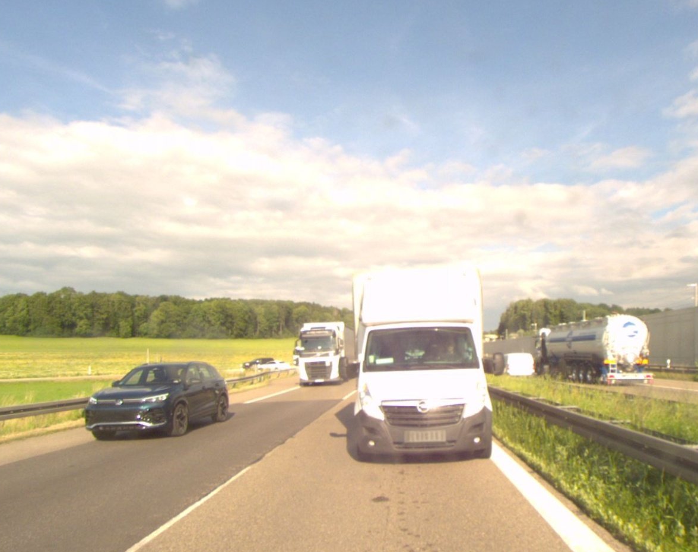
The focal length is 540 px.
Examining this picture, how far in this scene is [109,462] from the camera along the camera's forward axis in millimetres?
9539

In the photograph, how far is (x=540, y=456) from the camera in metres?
7.24

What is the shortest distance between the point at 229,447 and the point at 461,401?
16.9 feet

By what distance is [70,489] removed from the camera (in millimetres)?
7521

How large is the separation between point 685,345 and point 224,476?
49.1 metres

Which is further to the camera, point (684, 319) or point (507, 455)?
point (684, 319)

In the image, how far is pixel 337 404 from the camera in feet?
62.1

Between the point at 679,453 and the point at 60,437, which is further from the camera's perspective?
the point at 60,437

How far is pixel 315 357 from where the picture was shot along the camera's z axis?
3220 cm

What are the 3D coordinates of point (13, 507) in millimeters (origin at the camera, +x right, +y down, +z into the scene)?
(-4032, 2818, 6624)

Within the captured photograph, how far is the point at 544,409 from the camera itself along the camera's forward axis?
9869mm

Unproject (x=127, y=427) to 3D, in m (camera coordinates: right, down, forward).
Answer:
(-4.44, 3.10, 11.13)

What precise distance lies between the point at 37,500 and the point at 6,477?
2.29m

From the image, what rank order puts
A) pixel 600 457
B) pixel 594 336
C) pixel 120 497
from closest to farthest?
1. pixel 600 457
2. pixel 120 497
3. pixel 594 336

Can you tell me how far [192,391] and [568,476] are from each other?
9.14 meters

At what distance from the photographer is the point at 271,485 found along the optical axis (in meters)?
7.09

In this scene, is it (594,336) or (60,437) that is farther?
(594,336)

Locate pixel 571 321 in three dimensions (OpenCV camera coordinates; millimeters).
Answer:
(15217, 3009, 35248)

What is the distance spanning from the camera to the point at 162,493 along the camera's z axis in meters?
6.94

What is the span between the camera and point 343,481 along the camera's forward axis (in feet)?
23.3

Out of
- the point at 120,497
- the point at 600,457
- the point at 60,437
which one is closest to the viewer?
the point at 600,457

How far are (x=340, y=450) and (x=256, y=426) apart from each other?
512cm

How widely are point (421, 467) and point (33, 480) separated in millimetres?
5886
